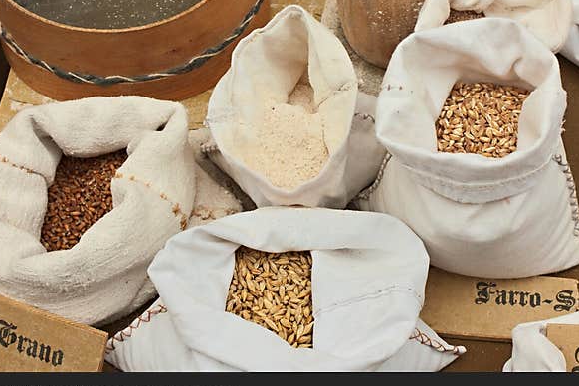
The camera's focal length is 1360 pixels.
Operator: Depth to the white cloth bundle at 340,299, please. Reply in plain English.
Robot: 109.8 cm, roughly.
